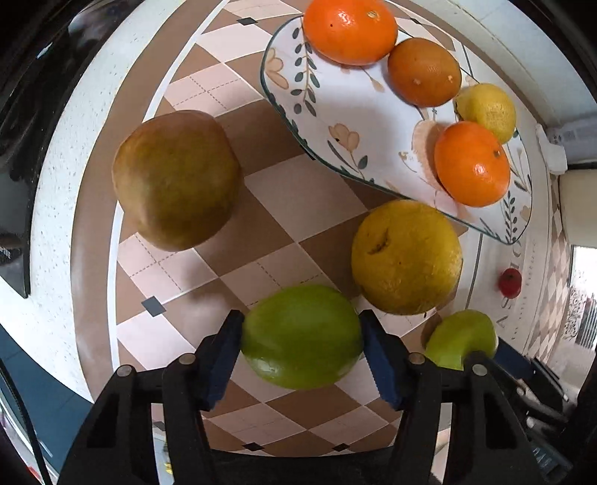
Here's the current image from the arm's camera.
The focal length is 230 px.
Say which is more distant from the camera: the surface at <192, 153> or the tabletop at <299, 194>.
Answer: tabletop at <299, 194>
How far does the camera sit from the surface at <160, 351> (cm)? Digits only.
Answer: 12.8
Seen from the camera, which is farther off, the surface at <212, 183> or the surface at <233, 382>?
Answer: surface at <233, 382>
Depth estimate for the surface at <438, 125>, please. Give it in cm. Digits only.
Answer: 14.0
